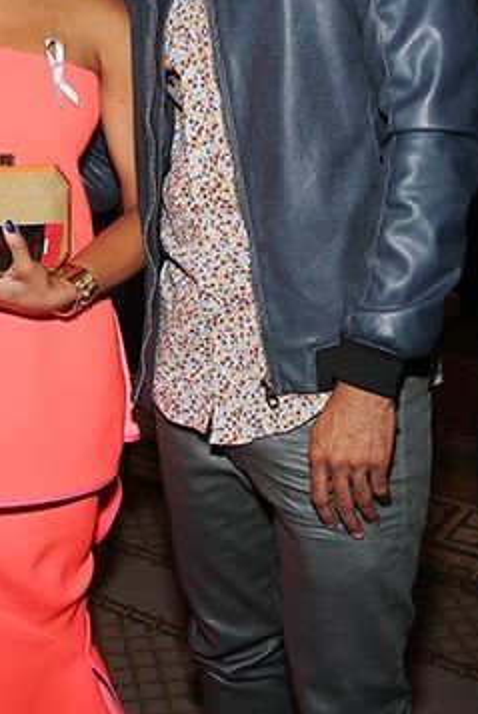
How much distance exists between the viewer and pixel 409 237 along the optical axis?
1351 mm

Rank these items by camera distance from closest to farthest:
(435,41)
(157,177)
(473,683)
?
(435,41) < (157,177) < (473,683)

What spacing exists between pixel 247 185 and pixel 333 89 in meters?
0.15

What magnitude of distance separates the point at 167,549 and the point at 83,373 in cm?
143

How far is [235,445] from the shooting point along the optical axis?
5.10ft

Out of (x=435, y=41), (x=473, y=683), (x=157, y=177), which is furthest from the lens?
(x=473, y=683)

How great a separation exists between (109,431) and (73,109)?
452mm

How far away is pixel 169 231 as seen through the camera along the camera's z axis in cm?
160

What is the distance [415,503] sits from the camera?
151 centimetres

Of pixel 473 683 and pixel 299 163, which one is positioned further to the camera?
pixel 473 683

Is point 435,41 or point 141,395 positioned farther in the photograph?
point 141,395

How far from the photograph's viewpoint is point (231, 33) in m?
1.43

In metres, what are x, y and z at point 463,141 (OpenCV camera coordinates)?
(0.25, -0.24, 1.37)

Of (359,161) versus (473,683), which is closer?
(359,161)

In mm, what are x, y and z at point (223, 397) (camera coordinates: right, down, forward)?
(-21, 50, 1546)

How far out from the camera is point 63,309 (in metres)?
1.56

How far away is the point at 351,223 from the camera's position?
1.44m

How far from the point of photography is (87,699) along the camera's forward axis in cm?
186

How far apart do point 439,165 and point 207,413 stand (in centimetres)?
45

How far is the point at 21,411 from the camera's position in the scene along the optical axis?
160cm

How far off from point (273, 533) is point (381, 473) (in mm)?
334

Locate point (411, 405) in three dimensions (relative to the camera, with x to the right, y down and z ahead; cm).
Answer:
(21, 6, 151)

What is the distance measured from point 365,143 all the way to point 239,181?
0.15 m
